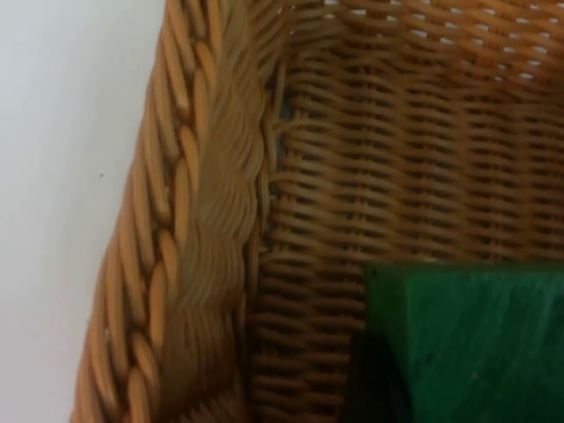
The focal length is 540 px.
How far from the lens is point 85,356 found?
10.1cm

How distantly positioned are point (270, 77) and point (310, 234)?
0.054m

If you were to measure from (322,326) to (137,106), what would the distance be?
9.8 centimetres

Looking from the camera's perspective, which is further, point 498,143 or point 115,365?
point 498,143

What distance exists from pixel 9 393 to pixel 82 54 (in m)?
0.114

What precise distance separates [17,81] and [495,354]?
17.0cm

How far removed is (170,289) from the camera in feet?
0.348

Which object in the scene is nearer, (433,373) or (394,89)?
(433,373)

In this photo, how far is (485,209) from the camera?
18.8 centimetres

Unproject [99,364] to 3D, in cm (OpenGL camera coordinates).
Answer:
(-3.4, -2.6, -9.8)

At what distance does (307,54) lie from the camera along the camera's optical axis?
19.0 cm

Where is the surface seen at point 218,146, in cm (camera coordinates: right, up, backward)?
(-1.6, 1.8, -13.1)

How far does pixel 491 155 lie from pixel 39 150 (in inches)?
6.07

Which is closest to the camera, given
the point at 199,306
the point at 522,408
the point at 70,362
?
the point at 522,408

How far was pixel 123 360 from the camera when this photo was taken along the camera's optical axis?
0.326 ft

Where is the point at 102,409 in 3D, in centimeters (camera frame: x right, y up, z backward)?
(-3.2, -3.3, -9.7)

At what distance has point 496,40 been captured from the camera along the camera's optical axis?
191mm

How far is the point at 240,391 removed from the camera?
5.90 inches

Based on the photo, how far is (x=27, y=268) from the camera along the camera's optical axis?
164 millimetres

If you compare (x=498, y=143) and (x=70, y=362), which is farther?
(x=498, y=143)

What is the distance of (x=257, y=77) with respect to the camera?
16.8cm

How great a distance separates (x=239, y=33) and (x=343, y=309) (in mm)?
86

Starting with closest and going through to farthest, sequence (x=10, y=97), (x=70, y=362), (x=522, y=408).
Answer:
(x=522, y=408)
(x=70, y=362)
(x=10, y=97)
